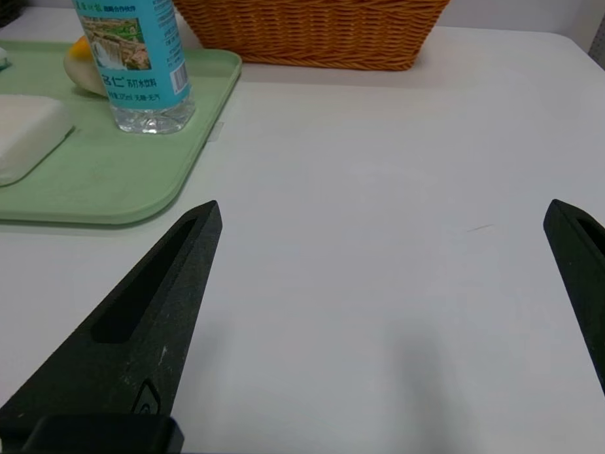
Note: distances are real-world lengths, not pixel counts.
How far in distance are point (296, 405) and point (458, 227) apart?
15.0 centimetres

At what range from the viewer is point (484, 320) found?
21.0 centimetres

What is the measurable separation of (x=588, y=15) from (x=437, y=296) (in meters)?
0.549

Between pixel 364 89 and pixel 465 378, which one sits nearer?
pixel 465 378

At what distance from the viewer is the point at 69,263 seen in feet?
0.821

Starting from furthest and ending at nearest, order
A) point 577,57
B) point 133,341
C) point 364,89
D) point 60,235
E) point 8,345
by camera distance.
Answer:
point 577,57 → point 364,89 → point 60,235 → point 8,345 → point 133,341

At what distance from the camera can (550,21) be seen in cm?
54.6

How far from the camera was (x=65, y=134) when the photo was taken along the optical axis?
0.347 metres

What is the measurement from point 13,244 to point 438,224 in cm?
25.5

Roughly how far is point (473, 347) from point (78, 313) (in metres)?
0.198

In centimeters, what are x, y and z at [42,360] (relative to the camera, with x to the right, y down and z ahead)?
(-11.8, 6.1, 20.5)

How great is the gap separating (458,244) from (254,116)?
212mm

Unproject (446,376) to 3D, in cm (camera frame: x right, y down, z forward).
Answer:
(6.6, 6.9, 18.8)

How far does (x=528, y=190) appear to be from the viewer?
0.956 feet

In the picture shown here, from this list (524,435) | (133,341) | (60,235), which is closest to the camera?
(133,341)

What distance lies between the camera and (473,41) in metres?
0.521

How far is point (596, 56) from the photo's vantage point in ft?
1.965

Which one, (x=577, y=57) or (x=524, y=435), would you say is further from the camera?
(x=577, y=57)

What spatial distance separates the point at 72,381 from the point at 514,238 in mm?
252

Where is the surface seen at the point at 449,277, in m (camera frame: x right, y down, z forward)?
(0.083, 0.028, 0.232)

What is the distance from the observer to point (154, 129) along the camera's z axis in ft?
1.138

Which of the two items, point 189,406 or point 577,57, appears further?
point 577,57

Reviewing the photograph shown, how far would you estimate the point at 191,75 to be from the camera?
433 millimetres
